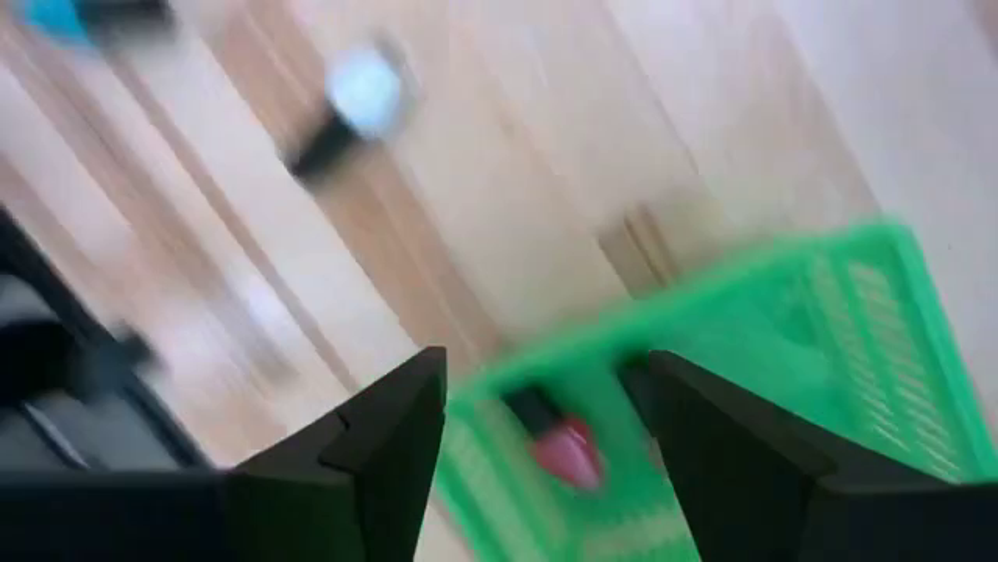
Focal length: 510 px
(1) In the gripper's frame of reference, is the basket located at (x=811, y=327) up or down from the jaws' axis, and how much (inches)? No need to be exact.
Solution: 1 in down
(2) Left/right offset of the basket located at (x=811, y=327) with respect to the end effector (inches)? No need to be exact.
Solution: 4 in right
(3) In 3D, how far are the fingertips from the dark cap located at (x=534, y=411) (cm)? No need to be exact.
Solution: Roughly 11 cm
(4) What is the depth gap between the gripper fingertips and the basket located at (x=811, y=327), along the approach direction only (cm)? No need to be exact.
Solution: Roughly 8 cm
